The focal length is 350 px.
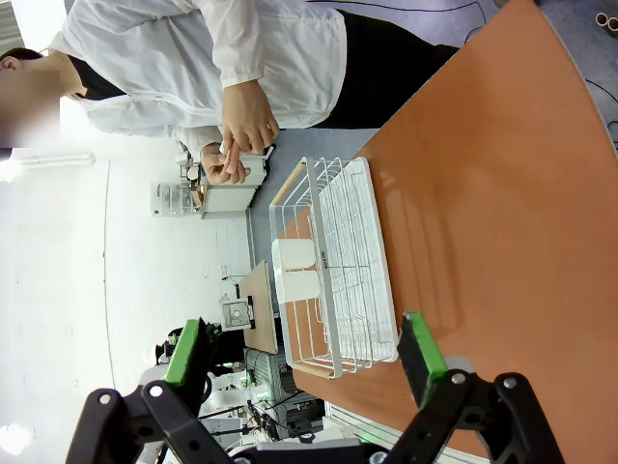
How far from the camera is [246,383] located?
2695 mm

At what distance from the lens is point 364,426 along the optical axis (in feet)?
2.925

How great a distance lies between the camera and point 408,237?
0.612 meters

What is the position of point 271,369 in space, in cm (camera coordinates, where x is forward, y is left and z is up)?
(207.5, 23.5, -81.5)

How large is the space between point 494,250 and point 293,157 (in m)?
3.496

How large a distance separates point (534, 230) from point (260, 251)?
15.489 ft

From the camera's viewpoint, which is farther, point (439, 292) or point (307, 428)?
point (307, 428)

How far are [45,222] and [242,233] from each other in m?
3.065

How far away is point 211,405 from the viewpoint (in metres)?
1.950

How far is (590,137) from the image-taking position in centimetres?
27.9

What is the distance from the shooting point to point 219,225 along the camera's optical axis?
519.7 cm

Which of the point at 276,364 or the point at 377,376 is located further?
the point at 276,364

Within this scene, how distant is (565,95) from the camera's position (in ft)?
0.981

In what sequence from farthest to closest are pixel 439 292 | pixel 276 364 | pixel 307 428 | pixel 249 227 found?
pixel 249 227, pixel 307 428, pixel 276 364, pixel 439 292

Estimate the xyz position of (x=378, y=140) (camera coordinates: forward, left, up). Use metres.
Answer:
(0.681, -0.139, 0.200)

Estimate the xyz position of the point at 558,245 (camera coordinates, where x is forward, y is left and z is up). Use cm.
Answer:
(33.1, -28.7, -0.7)

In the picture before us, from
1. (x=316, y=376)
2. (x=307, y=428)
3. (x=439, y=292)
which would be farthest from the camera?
(x=307, y=428)

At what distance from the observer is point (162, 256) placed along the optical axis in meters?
4.700

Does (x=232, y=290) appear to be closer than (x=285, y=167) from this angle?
No

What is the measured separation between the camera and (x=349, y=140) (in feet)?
8.381

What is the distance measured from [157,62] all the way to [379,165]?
49.2 cm

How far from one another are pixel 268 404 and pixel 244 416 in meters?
0.641

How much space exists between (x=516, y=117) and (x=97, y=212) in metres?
5.263
